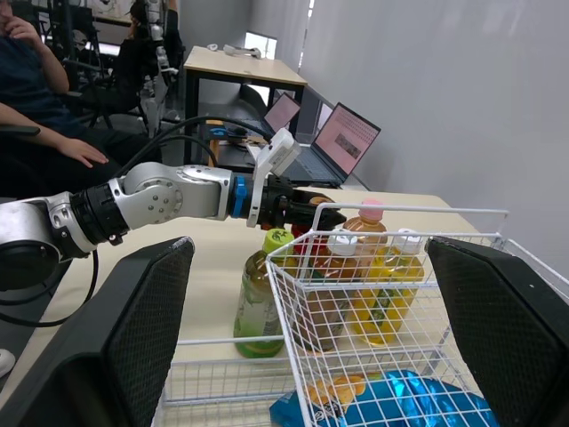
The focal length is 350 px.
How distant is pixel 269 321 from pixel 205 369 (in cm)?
8.9

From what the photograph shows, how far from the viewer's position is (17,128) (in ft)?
3.13

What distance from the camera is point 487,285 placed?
0.07m

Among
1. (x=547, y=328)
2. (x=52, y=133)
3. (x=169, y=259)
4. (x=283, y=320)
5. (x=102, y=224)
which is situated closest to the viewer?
(x=547, y=328)

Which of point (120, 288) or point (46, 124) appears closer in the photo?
point (120, 288)

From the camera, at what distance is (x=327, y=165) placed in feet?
3.83

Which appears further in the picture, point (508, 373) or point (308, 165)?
point (308, 165)

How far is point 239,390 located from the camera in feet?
1.24

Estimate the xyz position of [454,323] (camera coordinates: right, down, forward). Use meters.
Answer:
(0.044, 0.028, 0.090)

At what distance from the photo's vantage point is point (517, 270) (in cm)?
7.2

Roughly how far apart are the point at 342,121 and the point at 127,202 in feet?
3.26

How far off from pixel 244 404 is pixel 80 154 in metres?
0.96

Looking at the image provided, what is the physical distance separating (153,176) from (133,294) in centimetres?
29.1

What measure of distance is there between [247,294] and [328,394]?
5.70 inches

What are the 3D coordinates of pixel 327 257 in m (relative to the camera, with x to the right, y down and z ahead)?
(0.043, 0.040, 0.342)

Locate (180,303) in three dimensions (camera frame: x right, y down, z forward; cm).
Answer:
(-2.7, 2.3, 9.2)

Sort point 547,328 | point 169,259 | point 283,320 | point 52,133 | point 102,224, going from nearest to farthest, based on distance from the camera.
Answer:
point 547,328
point 169,259
point 283,320
point 102,224
point 52,133

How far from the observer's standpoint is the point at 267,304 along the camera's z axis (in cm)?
38.1

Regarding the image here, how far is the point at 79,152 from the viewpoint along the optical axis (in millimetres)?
1034

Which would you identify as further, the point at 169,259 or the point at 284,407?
the point at 284,407

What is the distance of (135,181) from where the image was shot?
336 mm

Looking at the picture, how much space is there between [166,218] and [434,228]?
1.865ft

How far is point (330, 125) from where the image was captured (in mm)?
1257
